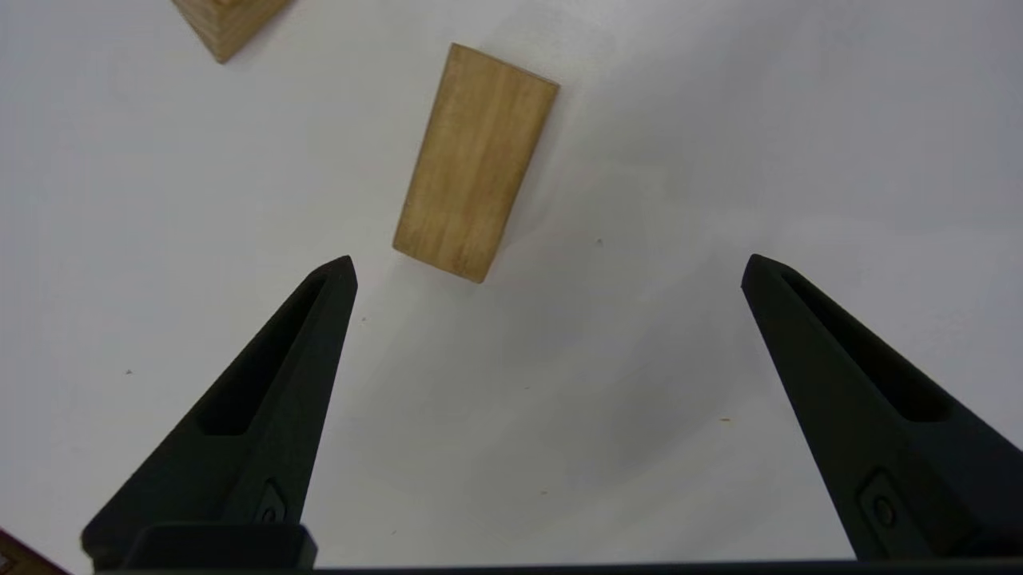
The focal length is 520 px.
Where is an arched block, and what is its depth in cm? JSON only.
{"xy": [474, 161], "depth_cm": 14.0}
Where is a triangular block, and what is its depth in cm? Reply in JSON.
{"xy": [228, 25], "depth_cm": 15.2}
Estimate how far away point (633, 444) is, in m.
0.201
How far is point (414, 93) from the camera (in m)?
0.164
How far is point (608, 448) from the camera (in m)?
0.203
